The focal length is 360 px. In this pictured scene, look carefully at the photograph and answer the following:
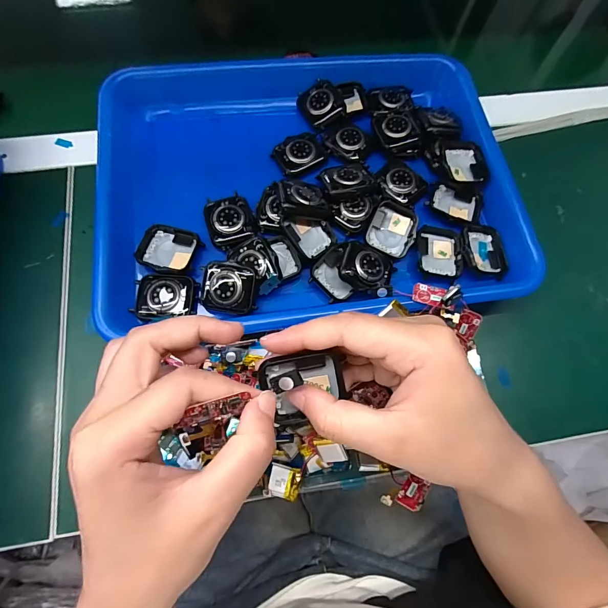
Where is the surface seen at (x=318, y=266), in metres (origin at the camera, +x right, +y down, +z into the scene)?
(0.011, -0.028, 0.273)

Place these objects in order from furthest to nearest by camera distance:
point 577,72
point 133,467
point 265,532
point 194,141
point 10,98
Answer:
1. point 10,98
2. point 577,72
3. point 265,532
4. point 194,141
5. point 133,467

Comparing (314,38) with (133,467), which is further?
(314,38)

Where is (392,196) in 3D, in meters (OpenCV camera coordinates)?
(0.074, -0.090, 0.297)

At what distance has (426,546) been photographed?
0.356m

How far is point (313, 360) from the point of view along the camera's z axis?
0.184m

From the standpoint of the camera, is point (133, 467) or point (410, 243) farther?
point (410, 243)

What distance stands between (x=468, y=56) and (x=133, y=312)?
6.607ft

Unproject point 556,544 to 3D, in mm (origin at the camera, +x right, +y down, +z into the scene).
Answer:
(153, 146, 215)

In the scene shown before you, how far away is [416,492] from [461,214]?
222mm

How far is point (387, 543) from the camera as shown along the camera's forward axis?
1.164ft

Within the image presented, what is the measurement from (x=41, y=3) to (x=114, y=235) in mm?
1585

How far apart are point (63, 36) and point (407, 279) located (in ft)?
5.741

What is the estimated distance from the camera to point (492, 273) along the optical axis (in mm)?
288

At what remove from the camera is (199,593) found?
0.332 m

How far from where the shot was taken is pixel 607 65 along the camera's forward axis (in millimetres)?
994

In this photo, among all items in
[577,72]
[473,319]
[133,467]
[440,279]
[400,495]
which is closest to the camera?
[133,467]

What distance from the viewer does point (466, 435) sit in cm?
15.6

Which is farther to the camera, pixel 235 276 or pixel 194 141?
pixel 194 141

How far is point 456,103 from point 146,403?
0.364m

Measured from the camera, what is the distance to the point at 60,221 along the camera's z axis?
0.297m

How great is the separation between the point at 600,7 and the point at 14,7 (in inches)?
65.56

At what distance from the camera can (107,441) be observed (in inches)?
5.13
